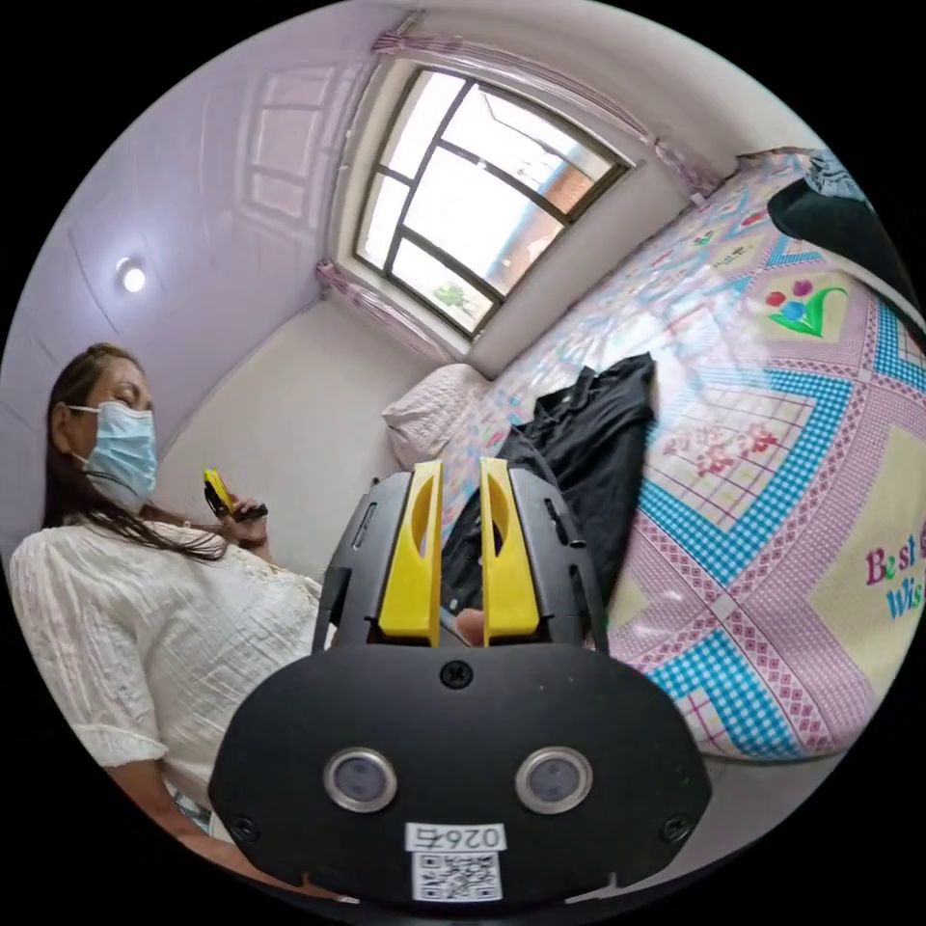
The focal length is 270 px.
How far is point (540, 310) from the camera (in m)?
1.99
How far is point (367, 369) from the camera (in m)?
2.77
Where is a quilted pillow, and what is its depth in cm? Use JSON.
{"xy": [422, 422], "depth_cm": 248.1}
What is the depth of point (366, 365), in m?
2.77
